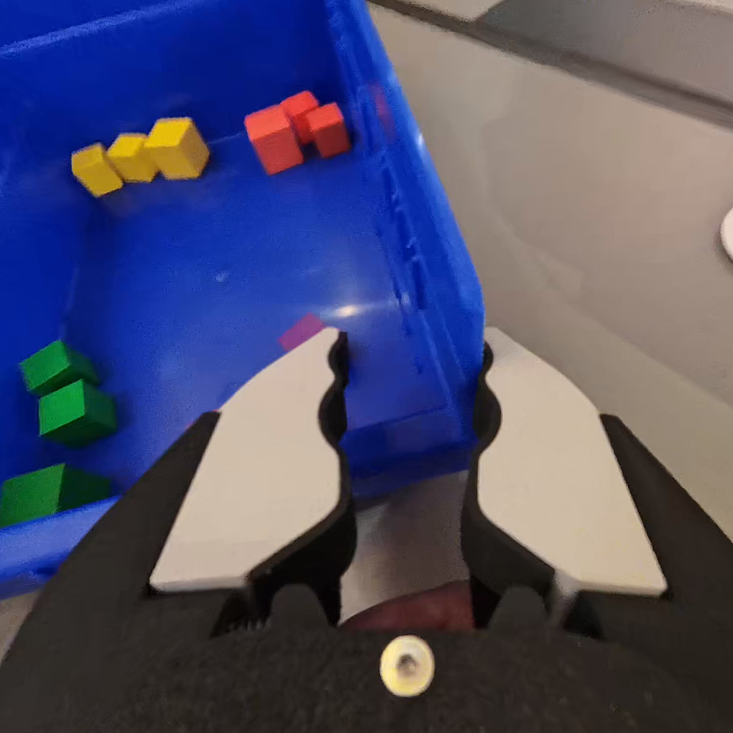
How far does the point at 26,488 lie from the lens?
0.19m

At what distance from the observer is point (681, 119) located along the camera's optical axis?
24.3cm

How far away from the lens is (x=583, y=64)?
0.943 feet

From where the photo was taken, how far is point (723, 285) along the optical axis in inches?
7.36

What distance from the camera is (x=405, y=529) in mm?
169

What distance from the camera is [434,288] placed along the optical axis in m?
0.12

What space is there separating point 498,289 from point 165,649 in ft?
0.65

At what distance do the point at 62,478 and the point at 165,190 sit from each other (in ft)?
0.67

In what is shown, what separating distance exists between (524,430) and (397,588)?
10.4 cm

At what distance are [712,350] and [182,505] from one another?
207 mm

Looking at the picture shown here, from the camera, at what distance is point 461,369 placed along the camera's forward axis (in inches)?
4.49

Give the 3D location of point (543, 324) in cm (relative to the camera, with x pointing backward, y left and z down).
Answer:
(-19.9, -8.5, -2.0)

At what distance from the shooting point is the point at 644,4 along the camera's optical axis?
307mm

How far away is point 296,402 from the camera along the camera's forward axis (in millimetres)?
97

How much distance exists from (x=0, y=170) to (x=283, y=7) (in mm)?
184

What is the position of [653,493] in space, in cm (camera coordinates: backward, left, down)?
(-7.0, -5.0, 2.2)

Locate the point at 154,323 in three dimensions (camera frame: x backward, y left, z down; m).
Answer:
(-0.250, 0.113, -0.023)
